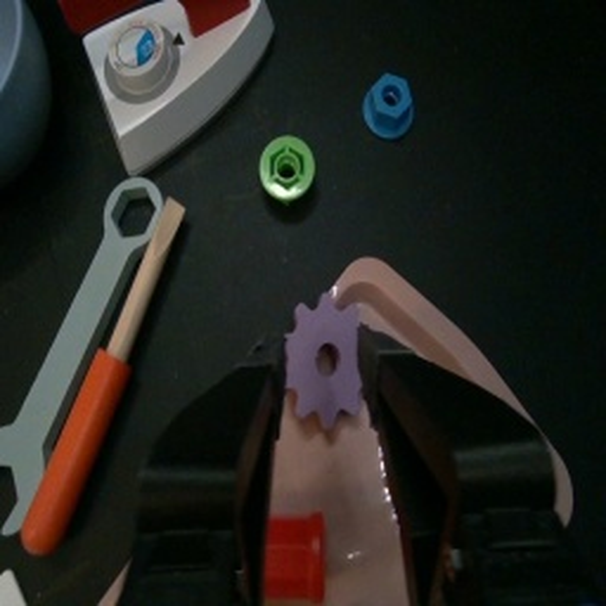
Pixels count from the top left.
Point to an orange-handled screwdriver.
[98, 439]

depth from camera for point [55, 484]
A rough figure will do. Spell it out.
one hundred seventy-eight millimetres

